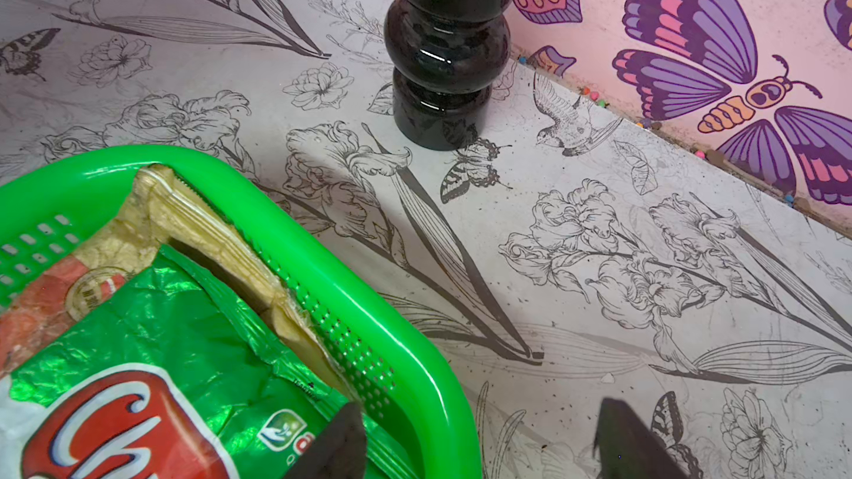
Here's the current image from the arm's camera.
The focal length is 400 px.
### Ignoring left-right and up-down, how far ahead of the fingers along the tool axis is the red logo near [121, 445]?
roughly 3.9 centimetres

### How far are the tips of the gripper jaws from the green basket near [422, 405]?
roughly 9.9 centimetres

### what's the in-plane offset to the red logo near [121, 445] from the tool tip's line
left: 14.9 centimetres, then down: 6.8 centimetres

